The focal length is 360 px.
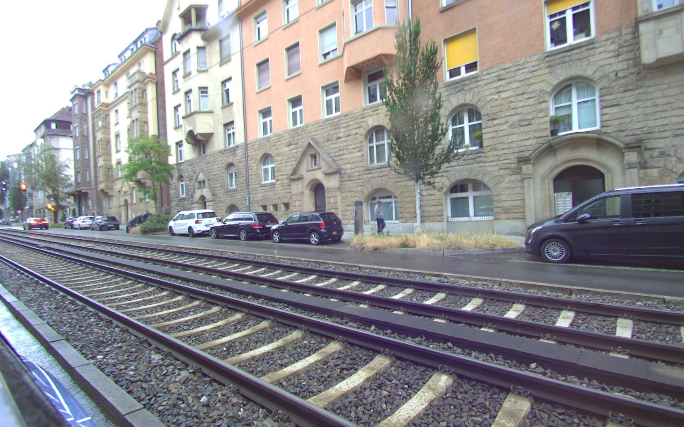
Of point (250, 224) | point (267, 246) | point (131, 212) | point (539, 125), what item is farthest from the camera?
point (131, 212)

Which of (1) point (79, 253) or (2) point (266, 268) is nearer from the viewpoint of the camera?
(2) point (266, 268)

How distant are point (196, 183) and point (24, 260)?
1763 centimetres

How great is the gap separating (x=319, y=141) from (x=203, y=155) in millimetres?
14670

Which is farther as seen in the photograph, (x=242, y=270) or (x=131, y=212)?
(x=131, y=212)

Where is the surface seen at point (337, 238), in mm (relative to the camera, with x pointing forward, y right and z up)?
(16157, 27, -1152)

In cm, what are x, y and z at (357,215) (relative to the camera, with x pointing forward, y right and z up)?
(1664, 97, -15)

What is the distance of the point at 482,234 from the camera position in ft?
41.8

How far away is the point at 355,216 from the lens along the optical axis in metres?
16.8

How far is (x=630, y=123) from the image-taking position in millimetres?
11983

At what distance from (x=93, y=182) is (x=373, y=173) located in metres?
48.3

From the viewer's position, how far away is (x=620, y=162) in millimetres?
12165

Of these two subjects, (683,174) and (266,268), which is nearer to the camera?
(266,268)

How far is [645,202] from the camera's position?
8207mm

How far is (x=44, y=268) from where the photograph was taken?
11760 millimetres

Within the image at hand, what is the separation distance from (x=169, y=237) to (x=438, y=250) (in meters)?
20.0

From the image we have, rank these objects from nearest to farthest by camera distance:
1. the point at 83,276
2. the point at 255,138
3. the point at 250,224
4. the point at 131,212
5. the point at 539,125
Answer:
the point at 83,276 < the point at 539,125 < the point at 250,224 < the point at 255,138 < the point at 131,212

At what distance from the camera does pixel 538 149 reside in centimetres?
1346

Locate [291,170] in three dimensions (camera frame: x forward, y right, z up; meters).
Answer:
(22.49, -2.84, 2.53)

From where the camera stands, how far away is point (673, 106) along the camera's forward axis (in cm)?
1129

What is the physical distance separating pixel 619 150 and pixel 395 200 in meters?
9.34

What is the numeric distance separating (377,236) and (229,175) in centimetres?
1773

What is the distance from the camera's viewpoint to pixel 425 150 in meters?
12.5
